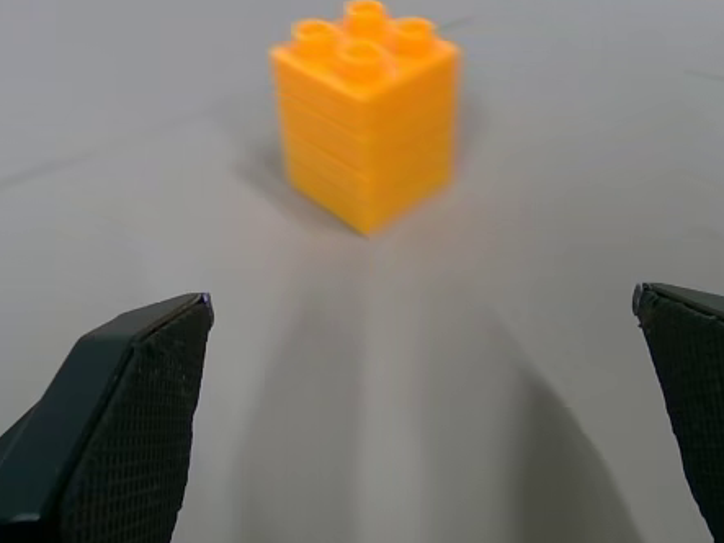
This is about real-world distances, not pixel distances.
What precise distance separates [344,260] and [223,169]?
53 mm

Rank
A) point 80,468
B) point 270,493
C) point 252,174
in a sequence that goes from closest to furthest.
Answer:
1. point 80,468
2. point 270,493
3. point 252,174

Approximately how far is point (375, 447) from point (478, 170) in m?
0.094

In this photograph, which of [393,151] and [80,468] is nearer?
[80,468]

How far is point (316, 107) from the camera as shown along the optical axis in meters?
0.151

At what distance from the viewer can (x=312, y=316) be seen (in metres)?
0.147

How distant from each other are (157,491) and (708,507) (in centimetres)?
6.8

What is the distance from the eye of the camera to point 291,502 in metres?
0.113

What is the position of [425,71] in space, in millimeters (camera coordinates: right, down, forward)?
(15, -46, 148)

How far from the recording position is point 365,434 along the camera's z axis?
0.123 metres

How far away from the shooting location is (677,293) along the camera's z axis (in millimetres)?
93

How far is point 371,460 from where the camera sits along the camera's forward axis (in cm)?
11.9

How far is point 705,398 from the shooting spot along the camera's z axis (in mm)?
80

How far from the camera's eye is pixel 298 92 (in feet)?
0.503

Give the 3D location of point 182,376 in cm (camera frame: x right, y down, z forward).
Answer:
(-2.4, 1.4, 8.7)

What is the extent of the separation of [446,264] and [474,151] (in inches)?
1.94

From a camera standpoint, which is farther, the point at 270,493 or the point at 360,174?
the point at 360,174

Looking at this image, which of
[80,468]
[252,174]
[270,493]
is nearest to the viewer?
[80,468]

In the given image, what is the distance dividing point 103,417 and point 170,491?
0.80 inches

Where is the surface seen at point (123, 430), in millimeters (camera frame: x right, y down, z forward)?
(-25, 17, 67)

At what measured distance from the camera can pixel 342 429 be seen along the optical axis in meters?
0.124

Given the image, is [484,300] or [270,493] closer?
[270,493]

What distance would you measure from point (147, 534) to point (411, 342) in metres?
0.077
